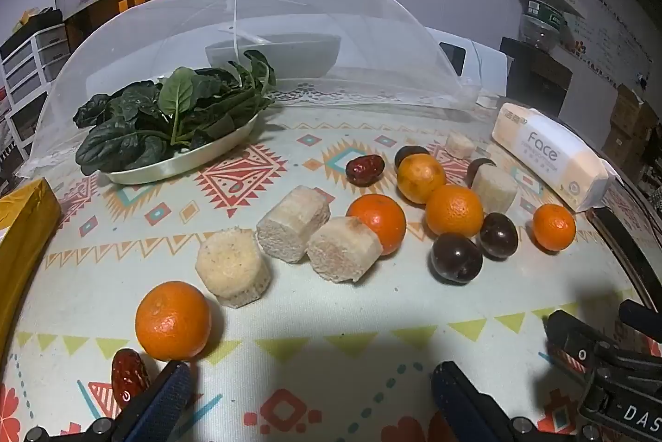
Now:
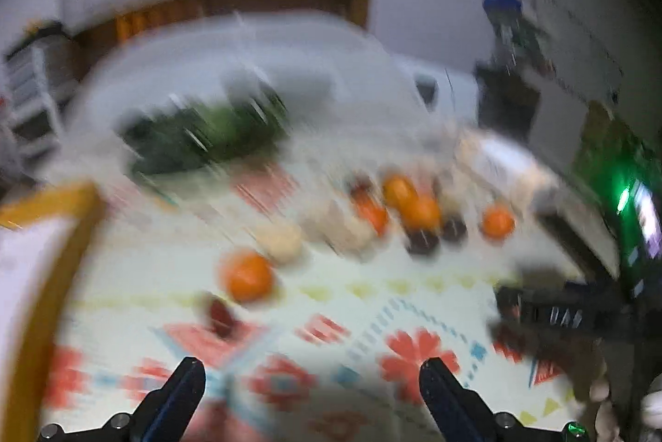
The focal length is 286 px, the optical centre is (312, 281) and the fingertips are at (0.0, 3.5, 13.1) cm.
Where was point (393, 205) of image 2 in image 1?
[411, 198]
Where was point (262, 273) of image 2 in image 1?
[195, 315]
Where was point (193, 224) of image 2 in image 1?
[141, 230]
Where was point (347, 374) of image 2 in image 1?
out of view
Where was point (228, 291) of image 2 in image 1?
[143, 344]
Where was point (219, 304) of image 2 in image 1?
[128, 364]
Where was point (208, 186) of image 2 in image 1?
[171, 177]
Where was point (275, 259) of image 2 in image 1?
[219, 292]
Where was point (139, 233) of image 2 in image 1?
[83, 242]
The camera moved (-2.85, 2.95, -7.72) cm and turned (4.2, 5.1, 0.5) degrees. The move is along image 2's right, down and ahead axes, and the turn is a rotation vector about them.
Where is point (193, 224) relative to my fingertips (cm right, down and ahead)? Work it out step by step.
In image 1: (141, 230)
Lens distortion: too large to triangulate
Depth ~ 24.3 cm
Right of the camera ~ -11.0 cm
Down from the camera ~ -5.2 cm
From the fingertips = (right, down, depth) - fingertips = (-11.0, -5.2, 24.3) - (0.0, 3.5, 13.1) = (-11.0, -8.7, 11.2) cm
Between the fingers? no
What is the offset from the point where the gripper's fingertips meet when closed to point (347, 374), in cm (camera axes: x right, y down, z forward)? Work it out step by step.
In image 1: out of view, so can't triangulate
Depth ~ 16.0 cm
Right of the camera ~ 2.0 cm
Down from the camera ~ 5.4 cm
From the fingertips = (right, down, depth) - fingertips = (2.0, 5.4, 16.0) - (0.0, 3.5, 13.1) = (2.0, 1.9, 2.9) cm
Between the fingers? no
